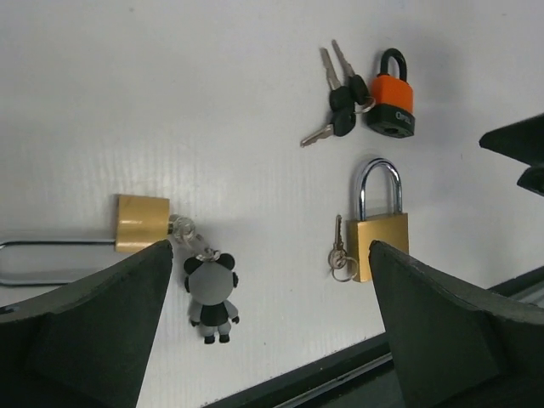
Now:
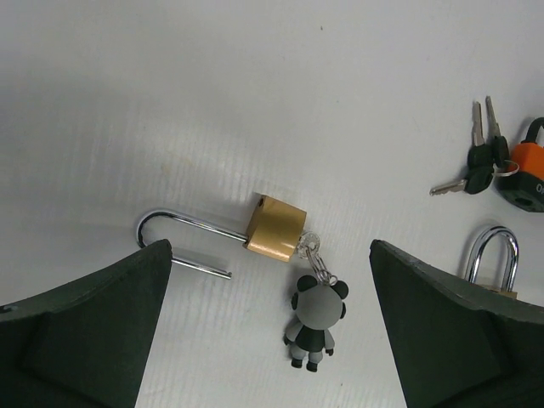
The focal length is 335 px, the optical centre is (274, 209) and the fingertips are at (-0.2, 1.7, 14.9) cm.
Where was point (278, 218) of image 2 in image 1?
[139, 212]
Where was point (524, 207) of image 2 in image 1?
[394, 135]
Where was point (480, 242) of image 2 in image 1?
[362, 177]
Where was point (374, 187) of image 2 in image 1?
[239, 155]
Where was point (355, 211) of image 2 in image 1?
[225, 183]
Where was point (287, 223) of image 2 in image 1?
[151, 214]
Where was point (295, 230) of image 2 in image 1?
[161, 219]
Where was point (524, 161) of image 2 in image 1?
[381, 94]
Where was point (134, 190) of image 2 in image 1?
out of view
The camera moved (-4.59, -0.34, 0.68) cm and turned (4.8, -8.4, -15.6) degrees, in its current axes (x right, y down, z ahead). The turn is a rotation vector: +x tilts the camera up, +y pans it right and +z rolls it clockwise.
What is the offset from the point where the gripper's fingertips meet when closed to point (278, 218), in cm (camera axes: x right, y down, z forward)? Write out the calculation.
In image 1: (139, 212)
Lens distortion: small
Corrected for the turn = (139, 212) rotated by (-4.8, 8.4, 15.6) degrees = (193, 211)
Shift in x = 193 - 278 = -85 px
Pixels from centre = 193 - 274 = -81 px
Depth = (focal length * move right - pixels from centre * move ahead) / shift = (335 * (-4.59) - (-81) * 0.68) / (-85) = (-1537.65 - (-55.08)) / (-85) = -1482.57 / (-85) = 17.4 cm
Right of the camera = (x - centre x) * depth / focal length = (278 - 274) * 17.4 / 335 = 0.2 cm
Down from the camera = (y - centre y) * depth / focal length = (218 - 209) * 17.4 / 335 = 0.5 cm
Offset = (right, down, depth) - fingertips = (0.2, 0.5, 17.4) - (-0.2, 1.7, 14.9) = (0.4, -1.2, 2.5) cm
Between the fingers? no
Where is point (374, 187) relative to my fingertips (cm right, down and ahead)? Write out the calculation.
In image 1: (239, 155)
Lens distortion: small
Corrected for the turn = (239, 155) rotated by (-4.8, 8.4, 15.6) degrees = (300, 183)
Shift in x = 300 - 374 = -74 px
Pixels from centre = 300 - 274 = 26 px
Depth = (focal length * move right - pixels from centre * move ahead) / shift = (335 * (-4.59) - 26 * 0.68) / (-74) = (-1537.65 - 17.68) / (-74) = -1555.33 / (-74) = 21.0 cm
Right of the camera = (x - centre x) * depth / focal length = (374 - 274) * 21.0 / 335 = 6.3 cm
Down from the camera = (y - centre y) * depth / focal length = (187 - 209) * 21.0 / 335 = -1.4 cm
Offset = (right, down, depth) - fingertips = (6.3, -1.4, 21.0) - (-0.2, 1.7, 14.9) = (6.5, -3.1, 6.1) cm
Between the fingers? no
